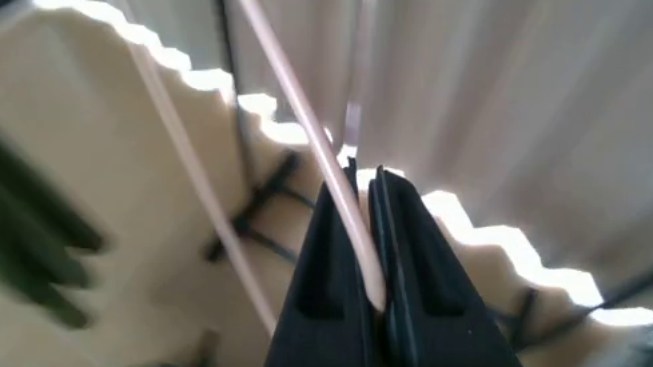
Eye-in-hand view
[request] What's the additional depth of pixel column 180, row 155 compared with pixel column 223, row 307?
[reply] around 238mm
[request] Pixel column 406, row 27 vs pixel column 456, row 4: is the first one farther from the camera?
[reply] yes
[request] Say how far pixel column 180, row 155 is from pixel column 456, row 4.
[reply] around 886mm
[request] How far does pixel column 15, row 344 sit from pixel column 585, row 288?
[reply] around 1387mm
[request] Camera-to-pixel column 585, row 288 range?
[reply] around 1063mm
